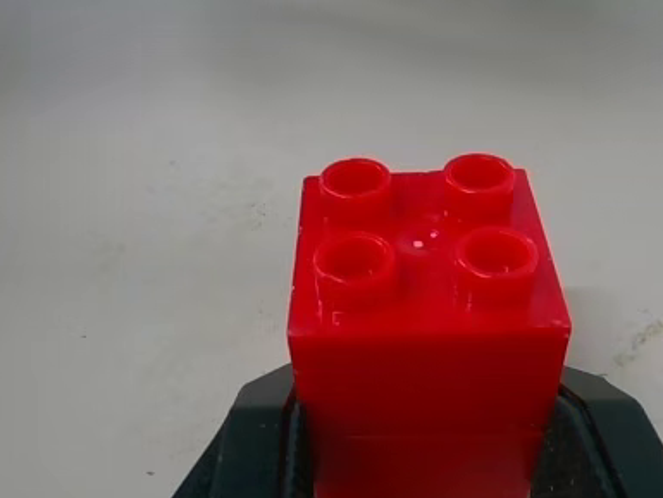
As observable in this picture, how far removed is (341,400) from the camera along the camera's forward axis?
0.077 m

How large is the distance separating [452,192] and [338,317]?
0.074 feet

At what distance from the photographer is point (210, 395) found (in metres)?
0.108

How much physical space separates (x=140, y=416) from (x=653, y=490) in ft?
0.247

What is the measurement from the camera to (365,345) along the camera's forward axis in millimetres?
72

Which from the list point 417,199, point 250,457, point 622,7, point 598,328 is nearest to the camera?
point 250,457

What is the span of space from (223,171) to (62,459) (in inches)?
2.60

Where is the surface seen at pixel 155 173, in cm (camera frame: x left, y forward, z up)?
(3.6, 14.6, 1.5)

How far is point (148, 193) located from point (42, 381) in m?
0.045

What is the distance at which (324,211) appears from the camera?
3.47 inches

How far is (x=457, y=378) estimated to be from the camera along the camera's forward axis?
7.4 cm

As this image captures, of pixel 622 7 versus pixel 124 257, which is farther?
pixel 622 7

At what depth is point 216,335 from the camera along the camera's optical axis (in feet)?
0.381

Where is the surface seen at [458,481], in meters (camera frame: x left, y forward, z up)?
(-0.016, 0.085, -0.030)

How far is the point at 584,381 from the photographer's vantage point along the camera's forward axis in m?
0.080

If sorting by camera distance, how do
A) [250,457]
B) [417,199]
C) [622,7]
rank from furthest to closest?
[622,7] > [417,199] > [250,457]

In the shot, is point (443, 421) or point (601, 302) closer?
point (443, 421)

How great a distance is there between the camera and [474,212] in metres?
0.084

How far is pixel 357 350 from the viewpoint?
7.3 cm

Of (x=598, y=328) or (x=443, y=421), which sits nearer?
(x=443, y=421)

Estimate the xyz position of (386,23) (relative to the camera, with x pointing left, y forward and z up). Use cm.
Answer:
(-1.4, 17.6, 5.6)

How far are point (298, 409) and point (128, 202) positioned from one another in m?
0.078

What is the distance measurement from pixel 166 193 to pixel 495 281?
88 millimetres
